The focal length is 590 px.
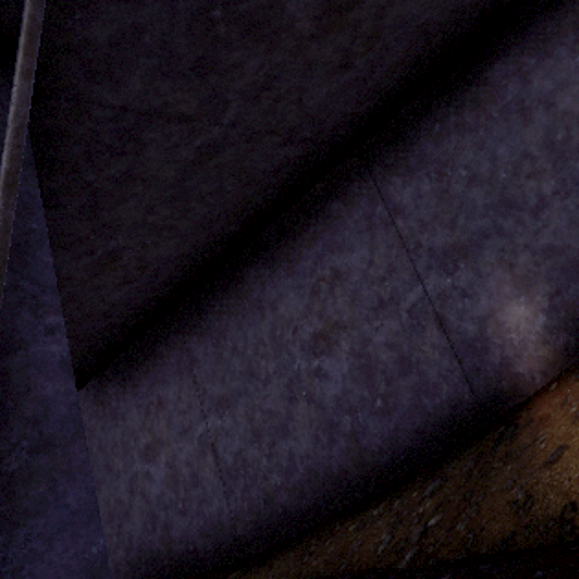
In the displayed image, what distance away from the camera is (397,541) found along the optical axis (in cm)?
464

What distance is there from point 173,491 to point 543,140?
6975 mm

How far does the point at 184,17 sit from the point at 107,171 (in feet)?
5.92

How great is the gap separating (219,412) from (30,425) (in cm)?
550

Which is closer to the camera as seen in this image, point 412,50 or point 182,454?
point 412,50

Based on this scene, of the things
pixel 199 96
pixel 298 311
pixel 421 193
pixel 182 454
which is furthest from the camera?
pixel 182 454

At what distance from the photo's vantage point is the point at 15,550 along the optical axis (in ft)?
8.56

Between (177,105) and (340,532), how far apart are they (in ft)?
13.6

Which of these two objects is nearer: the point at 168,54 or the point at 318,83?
the point at 168,54

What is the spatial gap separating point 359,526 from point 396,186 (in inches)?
123

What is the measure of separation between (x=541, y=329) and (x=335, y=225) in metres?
2.50

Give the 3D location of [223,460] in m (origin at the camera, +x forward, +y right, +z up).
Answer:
(8.21, -0.80, -2.09)

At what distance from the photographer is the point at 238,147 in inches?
212

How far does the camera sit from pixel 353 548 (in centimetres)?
533

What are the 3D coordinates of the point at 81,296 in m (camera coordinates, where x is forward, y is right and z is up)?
(7.37, -2.42, -0.02)

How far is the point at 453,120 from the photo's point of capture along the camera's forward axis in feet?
17.4

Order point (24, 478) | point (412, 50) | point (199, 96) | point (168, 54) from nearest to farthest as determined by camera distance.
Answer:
point (24, 478) → point (168, 54) → point (199, 96) → point (412, 50)

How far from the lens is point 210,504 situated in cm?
845

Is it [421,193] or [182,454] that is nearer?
[421,193]

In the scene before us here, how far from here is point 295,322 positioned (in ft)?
23.2

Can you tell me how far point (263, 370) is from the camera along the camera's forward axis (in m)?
7.53

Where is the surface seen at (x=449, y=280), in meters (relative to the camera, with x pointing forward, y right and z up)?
(5.49, 1.51, 0.10)

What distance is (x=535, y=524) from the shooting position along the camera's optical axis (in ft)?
10.5
